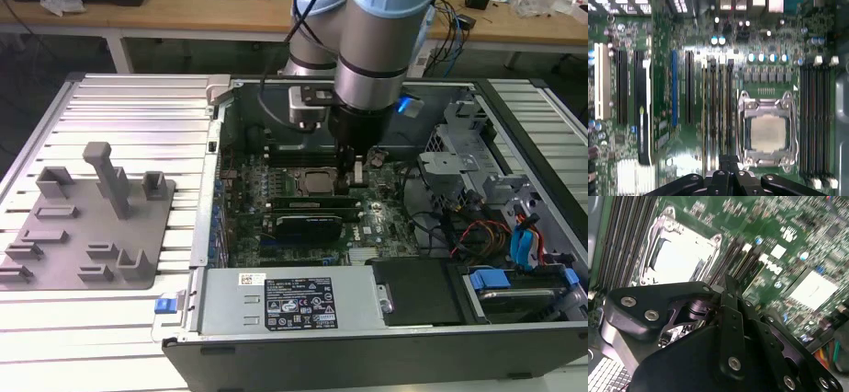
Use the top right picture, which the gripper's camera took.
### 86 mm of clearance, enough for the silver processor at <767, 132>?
yes

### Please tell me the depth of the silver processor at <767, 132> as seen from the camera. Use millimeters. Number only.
197

